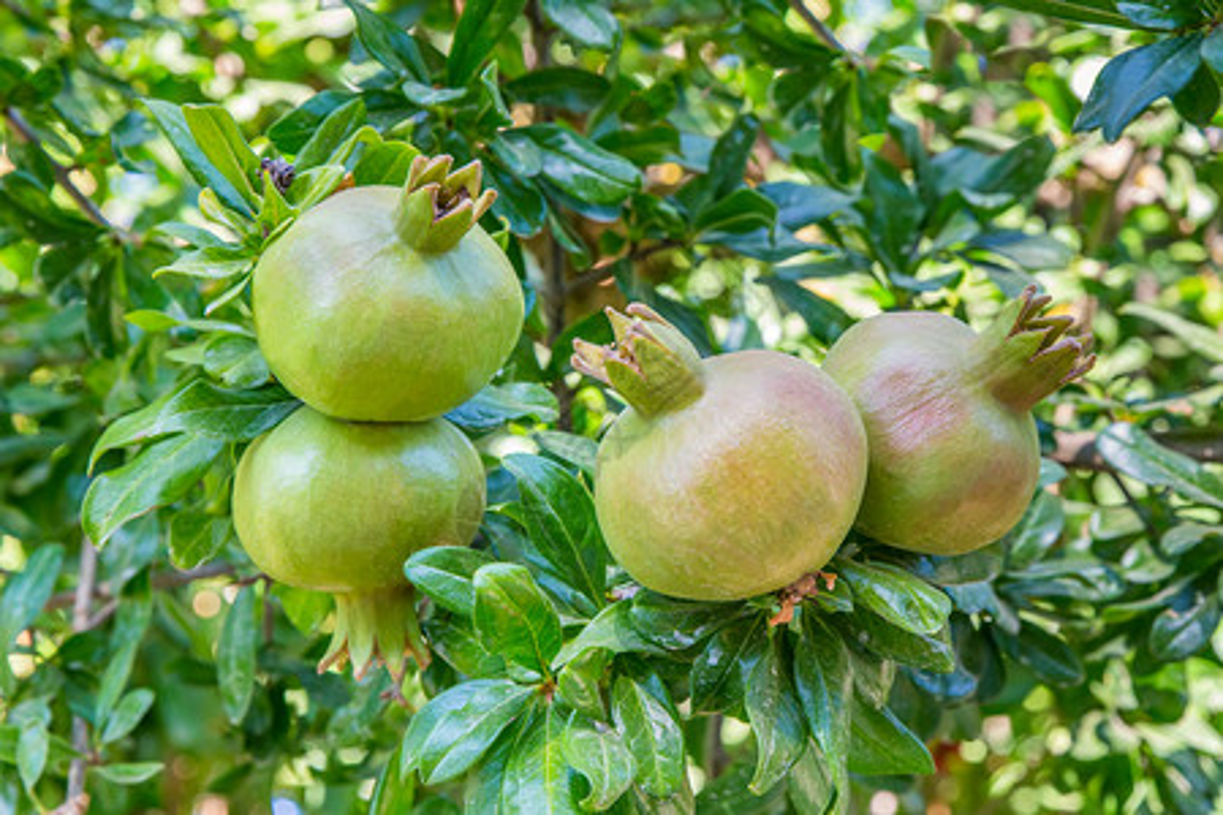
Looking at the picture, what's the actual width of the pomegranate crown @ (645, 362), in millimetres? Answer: ~23 mm
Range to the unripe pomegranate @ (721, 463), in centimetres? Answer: ~46.0 cm
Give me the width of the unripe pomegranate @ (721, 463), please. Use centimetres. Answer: ~7.1 cm
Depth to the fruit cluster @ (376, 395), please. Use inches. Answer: ~19.8 in
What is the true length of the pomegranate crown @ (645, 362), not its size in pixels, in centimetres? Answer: ~3.6 cm
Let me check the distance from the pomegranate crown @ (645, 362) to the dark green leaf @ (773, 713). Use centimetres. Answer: ~10.7 cm
